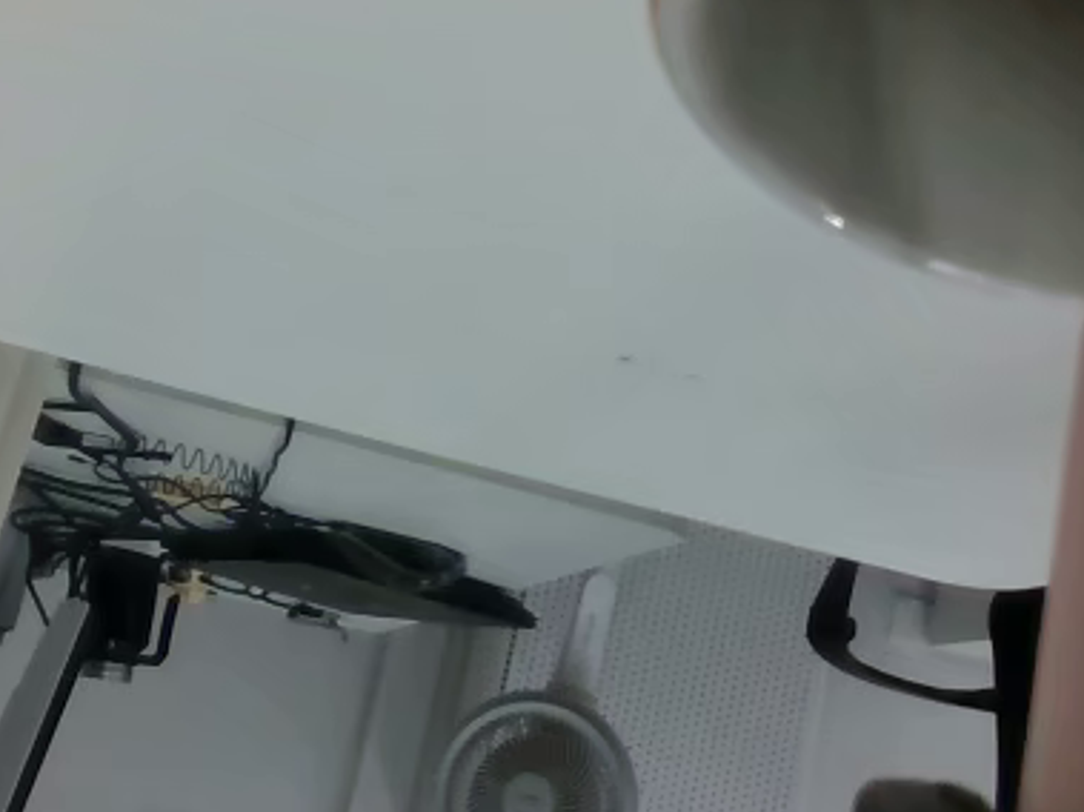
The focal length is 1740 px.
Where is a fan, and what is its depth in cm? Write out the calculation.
Position in the image: (536, 804)
Edges: (445, 753), (616, 736)
Apparent span = √((616 − 445)² + (753 − 736)²) = 172 px
Real span ≈ 11.3 cm
Distance = focal length × real span ÷ apparent span = 1740 × 11.3 ÷ 172 = 114.3 cm
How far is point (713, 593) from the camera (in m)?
1.12
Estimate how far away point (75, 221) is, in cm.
43.9
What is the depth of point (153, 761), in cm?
132.0
